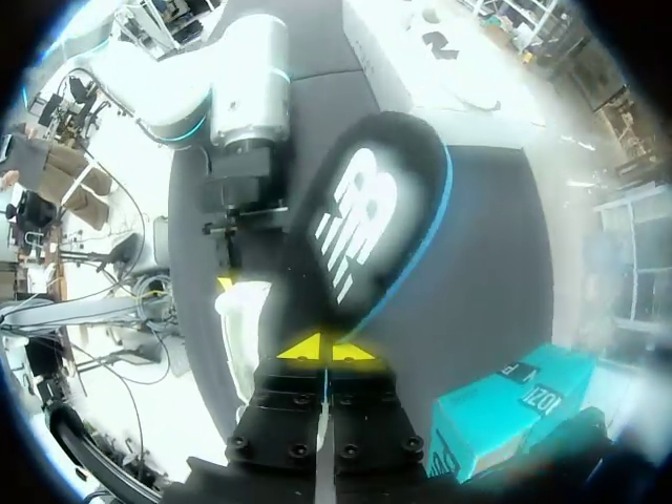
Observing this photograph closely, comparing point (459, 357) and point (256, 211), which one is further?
point (459, 357)

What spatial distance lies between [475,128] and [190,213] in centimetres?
46.3

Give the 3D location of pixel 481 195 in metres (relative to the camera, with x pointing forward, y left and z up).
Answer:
(0.281, -0.242, 0.093)

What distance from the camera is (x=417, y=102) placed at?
7.65 inches

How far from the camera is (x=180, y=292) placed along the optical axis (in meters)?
0.310

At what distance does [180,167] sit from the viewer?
32.2 cm

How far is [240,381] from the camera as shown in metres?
0.200

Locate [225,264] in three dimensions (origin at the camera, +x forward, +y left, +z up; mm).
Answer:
(268, 135, -12)

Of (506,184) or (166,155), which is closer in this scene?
(506,184)

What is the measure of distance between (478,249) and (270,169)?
0.303 metres

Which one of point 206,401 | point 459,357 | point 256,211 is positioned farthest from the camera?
point 206,401

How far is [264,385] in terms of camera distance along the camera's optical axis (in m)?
0.075

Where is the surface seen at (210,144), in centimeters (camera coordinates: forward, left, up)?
(31.7, 20.9, 19.5)

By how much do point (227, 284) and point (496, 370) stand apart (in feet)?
1.493

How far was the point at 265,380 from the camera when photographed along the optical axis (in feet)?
0.251

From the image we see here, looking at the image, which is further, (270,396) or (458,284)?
(458,284)

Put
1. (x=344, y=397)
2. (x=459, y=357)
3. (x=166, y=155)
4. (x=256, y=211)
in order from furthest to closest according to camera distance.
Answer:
(x=166, y=155), (x=459, y=357), (x=256, y=211), (x=344, y=397)

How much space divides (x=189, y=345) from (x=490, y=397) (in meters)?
0.494

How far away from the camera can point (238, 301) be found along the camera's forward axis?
0.192m

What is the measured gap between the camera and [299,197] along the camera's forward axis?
30.0cm

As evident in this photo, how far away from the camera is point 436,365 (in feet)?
0.908

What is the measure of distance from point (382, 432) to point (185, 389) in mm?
1545

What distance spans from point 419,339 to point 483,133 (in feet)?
1.074
